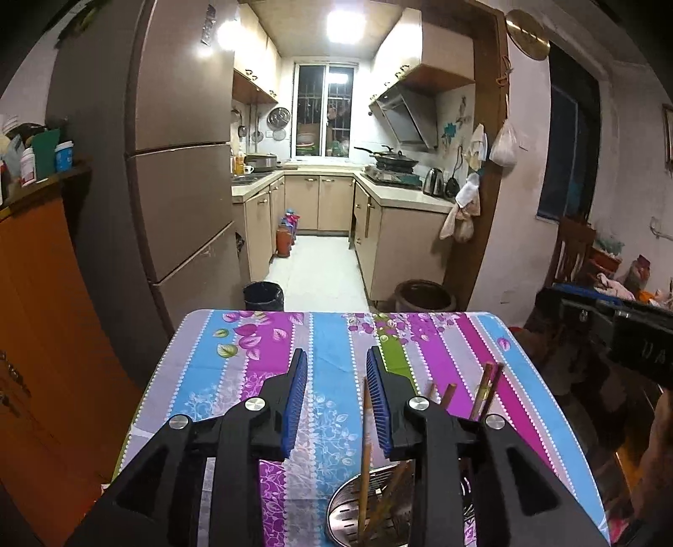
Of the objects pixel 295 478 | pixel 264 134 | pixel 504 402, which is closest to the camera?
pixel 295 478

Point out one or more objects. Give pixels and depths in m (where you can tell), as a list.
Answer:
- striped floral tablecloth (269, 349): 0.468 m
- tall fridge (177, 168): 0.586 m
- perforated steel utensil holder (349, 511)
- wooden chopstick (365, 421)

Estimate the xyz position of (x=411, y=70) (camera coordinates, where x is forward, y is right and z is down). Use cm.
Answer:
(115.1, 47.8, -136.5)

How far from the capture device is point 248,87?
5.428 feet

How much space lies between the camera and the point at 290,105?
103.04 inches

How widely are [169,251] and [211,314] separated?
10.45 inches

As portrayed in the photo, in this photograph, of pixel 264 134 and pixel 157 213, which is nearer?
pixel 157 213

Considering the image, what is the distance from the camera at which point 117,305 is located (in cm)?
62.2

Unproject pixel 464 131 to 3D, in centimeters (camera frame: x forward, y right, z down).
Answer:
(132.6, 84.6, -102.5)

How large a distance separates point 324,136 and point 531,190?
2.658m

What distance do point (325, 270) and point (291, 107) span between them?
2173 millimetres

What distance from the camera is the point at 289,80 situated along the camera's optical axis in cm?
242.8

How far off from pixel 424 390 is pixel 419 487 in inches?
15.70

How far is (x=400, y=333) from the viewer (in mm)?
529

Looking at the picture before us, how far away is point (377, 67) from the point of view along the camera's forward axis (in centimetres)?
204.1

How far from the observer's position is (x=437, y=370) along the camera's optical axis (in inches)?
17.33

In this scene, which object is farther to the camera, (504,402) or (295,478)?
(504,402)

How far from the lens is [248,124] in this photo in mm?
2596
